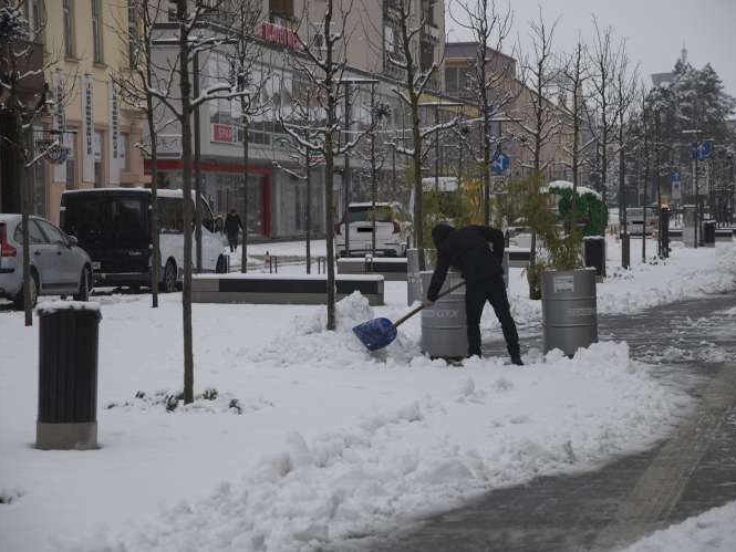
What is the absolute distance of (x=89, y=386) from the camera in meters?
9.30

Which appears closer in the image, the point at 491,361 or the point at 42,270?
the point at 491,361

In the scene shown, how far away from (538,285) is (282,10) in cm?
4525

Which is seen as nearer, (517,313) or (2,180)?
(517,313)

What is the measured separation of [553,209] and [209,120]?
34.0 metres

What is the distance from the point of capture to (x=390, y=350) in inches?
618

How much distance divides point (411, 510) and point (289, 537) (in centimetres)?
99

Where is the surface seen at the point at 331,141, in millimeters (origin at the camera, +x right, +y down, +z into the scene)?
(-468, -1732, 18867)

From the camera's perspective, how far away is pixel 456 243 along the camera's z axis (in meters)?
15.1

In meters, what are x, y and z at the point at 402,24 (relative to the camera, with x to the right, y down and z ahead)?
(0.52, -3.80, 22.25)

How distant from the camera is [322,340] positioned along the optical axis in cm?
1593

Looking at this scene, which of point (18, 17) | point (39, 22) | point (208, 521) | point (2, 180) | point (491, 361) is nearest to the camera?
point (208, 521)

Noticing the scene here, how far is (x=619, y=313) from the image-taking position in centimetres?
2314

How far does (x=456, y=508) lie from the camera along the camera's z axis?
777cm

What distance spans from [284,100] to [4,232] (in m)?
43.6

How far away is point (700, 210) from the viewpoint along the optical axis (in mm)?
67440

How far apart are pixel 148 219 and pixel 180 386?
15.2m

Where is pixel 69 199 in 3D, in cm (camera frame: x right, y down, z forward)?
(-574, -147, 2831)

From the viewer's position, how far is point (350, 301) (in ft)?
59.0

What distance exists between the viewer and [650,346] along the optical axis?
17.2 meters

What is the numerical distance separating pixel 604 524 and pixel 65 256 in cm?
1801

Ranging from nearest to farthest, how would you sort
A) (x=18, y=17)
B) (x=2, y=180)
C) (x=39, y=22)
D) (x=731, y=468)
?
(x=731, y=468) < (x=18, y=17) < (x=2, y=180) < (x=39, y=22)

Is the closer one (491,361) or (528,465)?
(528,465)
